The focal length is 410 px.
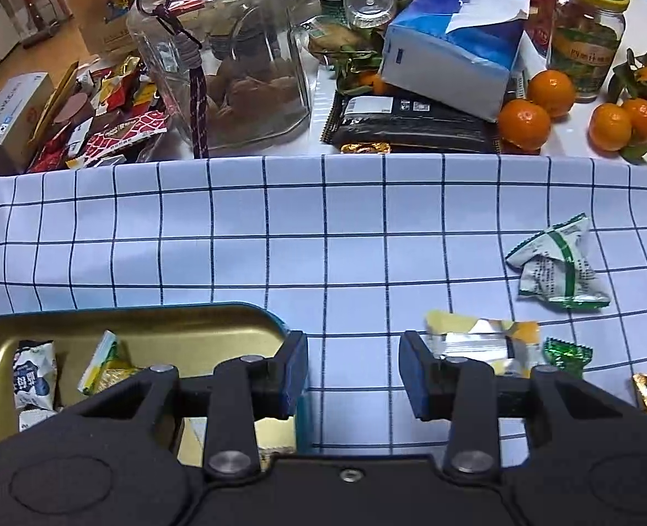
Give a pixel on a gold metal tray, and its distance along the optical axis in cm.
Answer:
(129, 318), 26.9 cm

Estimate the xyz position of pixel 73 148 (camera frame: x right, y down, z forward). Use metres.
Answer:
(-0.264, -0.115, 0.361)

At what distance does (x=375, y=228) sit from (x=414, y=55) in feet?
0.46

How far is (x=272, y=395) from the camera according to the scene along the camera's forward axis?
9.7 centimetres

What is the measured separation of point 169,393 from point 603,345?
10.35 inches

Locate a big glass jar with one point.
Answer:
(234, 67)

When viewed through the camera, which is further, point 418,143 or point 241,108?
point 241,108

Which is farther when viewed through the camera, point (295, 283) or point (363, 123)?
point (363, 123)

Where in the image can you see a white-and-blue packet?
[36, 373]

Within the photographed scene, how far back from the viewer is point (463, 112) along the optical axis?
1.012 feet

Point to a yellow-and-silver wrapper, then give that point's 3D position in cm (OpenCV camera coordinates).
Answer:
[482,335], at (9.4, 4.4, 23.0)

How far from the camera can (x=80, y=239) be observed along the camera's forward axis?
0.965 ft

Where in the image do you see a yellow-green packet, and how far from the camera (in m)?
[104, 368], 0.248 m

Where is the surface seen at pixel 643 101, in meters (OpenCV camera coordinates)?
(0.292, -0.146, 0.271)

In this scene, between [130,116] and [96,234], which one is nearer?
[96,234]

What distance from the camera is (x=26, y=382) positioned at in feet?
0.82

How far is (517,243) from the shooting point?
0.27 meters

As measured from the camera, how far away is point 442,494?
0.176ft

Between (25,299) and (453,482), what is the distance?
1.209 feet

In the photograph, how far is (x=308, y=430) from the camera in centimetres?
22.7

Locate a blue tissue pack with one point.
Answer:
(454, 51)

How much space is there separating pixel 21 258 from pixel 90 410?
307 millimetres

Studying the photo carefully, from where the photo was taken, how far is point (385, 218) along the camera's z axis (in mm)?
285
